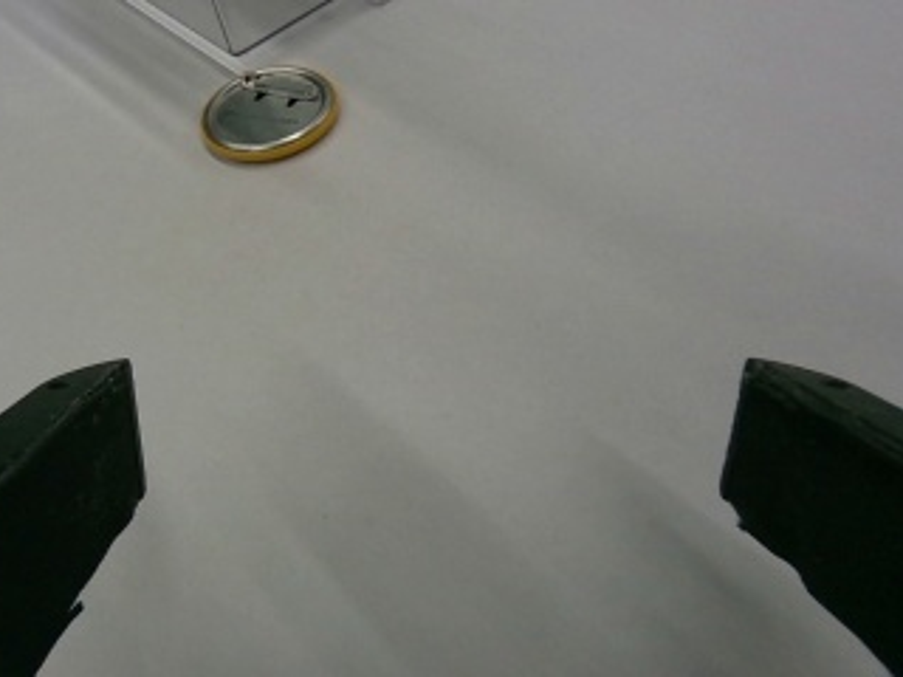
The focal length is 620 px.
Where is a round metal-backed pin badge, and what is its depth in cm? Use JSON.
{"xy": [269, 117], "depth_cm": 19.1}
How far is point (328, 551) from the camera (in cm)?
12.0
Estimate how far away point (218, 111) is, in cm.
19.6
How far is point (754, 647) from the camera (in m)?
0.10
